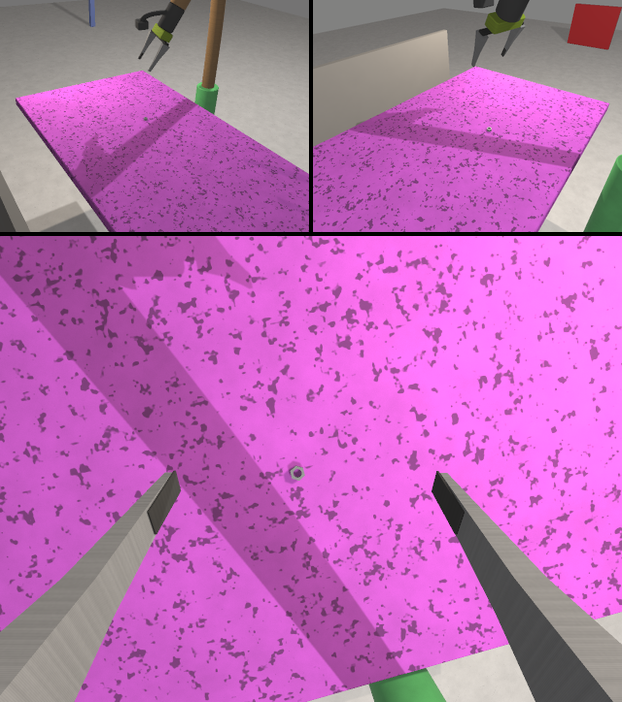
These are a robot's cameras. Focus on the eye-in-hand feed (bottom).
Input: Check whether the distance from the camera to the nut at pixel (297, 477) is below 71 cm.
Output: yes
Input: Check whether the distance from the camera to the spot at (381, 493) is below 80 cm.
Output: yes
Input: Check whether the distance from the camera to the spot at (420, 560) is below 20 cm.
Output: no
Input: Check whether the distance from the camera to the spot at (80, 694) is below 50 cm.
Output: yes
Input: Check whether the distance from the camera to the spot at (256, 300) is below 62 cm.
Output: yes
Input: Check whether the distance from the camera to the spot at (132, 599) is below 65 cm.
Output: yes
